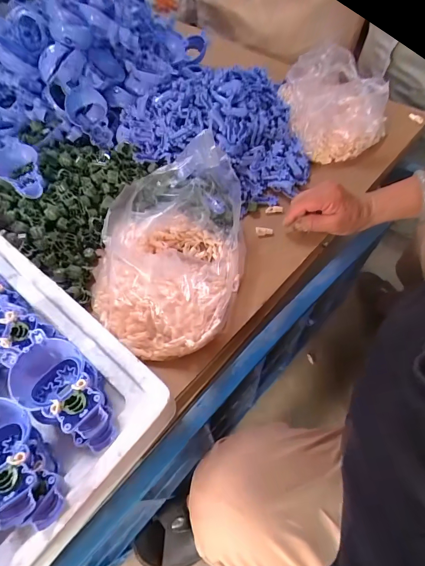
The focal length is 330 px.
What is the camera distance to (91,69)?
1.643 feet

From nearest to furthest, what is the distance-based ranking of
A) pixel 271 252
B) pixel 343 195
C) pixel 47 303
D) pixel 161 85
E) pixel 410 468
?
1. pixel 410 468
2. pixel 47 303
3. pixel 343 195
4. pixel 271 252
5. pixel 161 85

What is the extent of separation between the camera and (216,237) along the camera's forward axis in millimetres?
448

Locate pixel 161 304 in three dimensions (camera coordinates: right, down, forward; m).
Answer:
(-0.056, 0.023, 0.365)

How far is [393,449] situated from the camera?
0.23m

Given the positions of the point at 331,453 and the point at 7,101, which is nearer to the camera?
the point at 331,453

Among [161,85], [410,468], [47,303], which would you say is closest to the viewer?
[410,468]

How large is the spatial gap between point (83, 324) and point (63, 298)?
0.04 meters

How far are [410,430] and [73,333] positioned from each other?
0.30m

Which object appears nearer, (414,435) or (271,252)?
(414,435)

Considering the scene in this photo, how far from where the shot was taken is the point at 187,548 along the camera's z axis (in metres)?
0.59

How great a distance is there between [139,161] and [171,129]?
6.6 cm

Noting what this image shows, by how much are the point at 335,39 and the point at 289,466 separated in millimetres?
934

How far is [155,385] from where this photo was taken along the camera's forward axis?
0.30 metres

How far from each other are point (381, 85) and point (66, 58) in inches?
17.57

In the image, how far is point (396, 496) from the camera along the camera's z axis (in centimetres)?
19.2

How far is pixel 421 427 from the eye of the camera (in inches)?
8.42

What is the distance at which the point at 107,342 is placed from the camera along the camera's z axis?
0.33 m

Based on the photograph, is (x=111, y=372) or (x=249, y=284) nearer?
(x=111, y=372)

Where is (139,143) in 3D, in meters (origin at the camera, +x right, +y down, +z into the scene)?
(-0.110, -0.211, 0.493)

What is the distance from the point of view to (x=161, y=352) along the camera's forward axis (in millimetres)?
354

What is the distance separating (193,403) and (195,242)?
0.21 m

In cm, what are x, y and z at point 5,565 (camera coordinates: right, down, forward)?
(-14.8, 20.2, 23.3)
